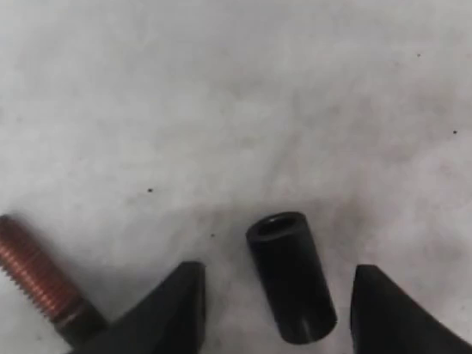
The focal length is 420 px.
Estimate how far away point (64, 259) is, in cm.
11.0
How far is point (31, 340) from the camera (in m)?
0.11
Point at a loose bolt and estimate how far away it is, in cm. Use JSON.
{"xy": [38, 271], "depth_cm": 10.4}
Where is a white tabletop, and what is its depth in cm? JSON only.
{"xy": [360, 86], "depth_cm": 12.7}
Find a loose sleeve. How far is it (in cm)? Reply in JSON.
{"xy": [291, 277], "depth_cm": 11.1}
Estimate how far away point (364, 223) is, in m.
0.13
